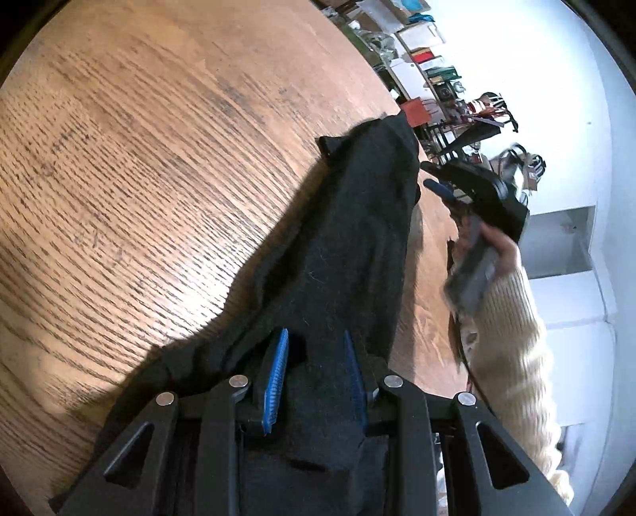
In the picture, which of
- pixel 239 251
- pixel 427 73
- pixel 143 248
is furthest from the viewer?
pixel 427 73

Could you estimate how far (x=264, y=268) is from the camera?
161mm

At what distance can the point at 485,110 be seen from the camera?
1.321 m

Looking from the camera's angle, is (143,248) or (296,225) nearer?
(143,248)

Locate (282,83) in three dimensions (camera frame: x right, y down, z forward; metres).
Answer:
(-0.034, -0.193, 0.199)

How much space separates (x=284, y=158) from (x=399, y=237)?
0.492 ft

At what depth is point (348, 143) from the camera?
0.810 ft

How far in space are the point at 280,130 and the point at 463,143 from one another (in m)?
2.156

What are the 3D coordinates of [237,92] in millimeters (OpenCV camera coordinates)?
(-65, -149, 159)

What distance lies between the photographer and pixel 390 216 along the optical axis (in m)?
0.254

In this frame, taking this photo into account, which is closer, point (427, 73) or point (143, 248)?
point (143, 248)

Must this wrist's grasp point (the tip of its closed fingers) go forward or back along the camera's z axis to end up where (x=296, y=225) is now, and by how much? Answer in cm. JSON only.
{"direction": "forward", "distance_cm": 5.9}

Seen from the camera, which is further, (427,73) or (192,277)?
(427,73)

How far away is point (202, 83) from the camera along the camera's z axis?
0.445 ft

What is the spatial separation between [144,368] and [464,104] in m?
2.302

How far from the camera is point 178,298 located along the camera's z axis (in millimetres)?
121

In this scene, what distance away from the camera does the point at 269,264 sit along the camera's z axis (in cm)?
16.4

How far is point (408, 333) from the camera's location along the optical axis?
33.2 centimetres

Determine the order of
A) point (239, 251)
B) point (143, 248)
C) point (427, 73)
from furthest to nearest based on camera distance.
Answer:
point (427, 73) > point (239, 251) > point (143, 248)

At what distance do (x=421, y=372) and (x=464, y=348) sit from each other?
0.867 feet

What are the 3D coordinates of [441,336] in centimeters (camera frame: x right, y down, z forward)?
(26.7, 14.0, 46.4)

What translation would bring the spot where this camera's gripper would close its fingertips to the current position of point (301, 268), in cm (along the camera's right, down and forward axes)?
(-0.9, -3.6, 3.7)

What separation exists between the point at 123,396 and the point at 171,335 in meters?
0.046

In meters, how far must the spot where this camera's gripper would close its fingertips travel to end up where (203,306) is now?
0.066

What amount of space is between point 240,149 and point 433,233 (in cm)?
44.7

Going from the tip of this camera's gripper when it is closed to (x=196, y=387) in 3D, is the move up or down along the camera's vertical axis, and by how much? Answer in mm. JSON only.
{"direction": "down", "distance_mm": 27}

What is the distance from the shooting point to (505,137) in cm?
187.0
